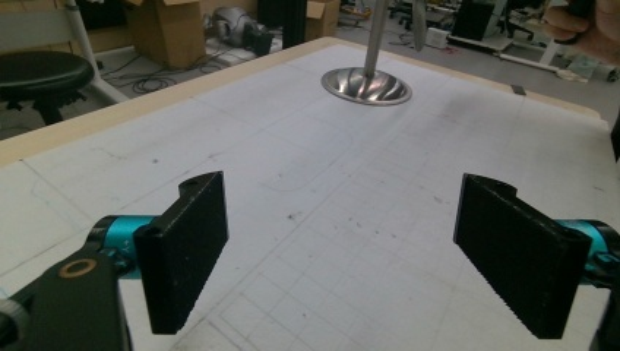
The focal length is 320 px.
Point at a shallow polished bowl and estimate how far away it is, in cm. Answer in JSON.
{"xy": [382, 91], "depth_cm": 49.7}
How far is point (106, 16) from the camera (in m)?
2.21
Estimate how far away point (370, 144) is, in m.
0.38
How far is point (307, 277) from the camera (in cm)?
23.1
